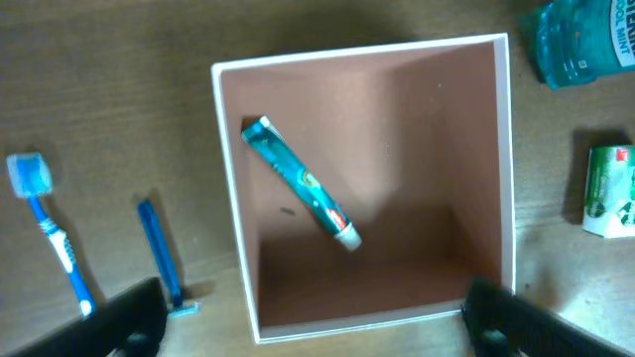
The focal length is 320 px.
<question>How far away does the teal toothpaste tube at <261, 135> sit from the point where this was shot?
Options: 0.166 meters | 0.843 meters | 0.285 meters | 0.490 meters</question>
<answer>0.285 meters</answer>
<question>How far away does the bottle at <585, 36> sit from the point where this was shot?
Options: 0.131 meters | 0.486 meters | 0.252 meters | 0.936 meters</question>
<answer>0.252 meters</answer>
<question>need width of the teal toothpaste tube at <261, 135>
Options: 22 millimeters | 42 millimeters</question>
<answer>22 millimeters</answer>
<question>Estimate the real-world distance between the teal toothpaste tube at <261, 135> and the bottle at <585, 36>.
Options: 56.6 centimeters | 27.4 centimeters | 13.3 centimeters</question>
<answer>27.4 centimeters</answer>
